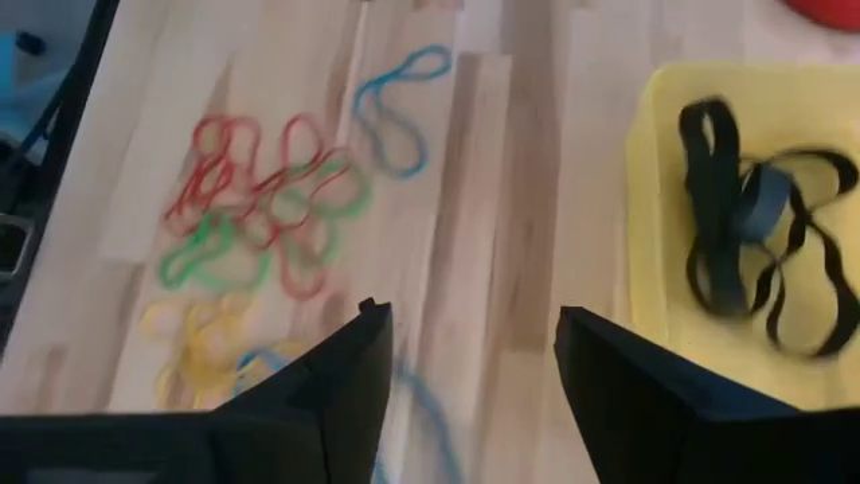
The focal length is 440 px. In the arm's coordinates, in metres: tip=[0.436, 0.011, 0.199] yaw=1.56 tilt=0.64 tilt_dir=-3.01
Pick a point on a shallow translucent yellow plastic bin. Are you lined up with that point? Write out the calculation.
Shallow translucent yellow plastic bin: pixel (793, 101)
Spot straight below the gripper: (483, 349)
Offset right in the image ≈ 0.231 m
Offset up in the image ≈ 0.177 m
Image right, in the arm's axes = (cos(yaw), sin(yaw)) = (cos(1.56), sin(1.56)) = (0.011, 1.000)
Image up, in the arm's axes = (-sin(yaw), cos(yaw)) = (-1.000, 0.011)
Move = offset right × image right + offset up × image up = 0.231 × (0.011, 1.000) + 0.177 × (-1.000, 0.011) = (-0.174, 0.233) m
New position = tip + move = (0.436, 0.011) + (-0.174, 0.233) = (0.262, 0.244) m
Length of the move = √((-0.174)² + 0.233²) = 0.291 m
Lined up (within 0.02 m)? 0.291 ≥ 0.02, so no
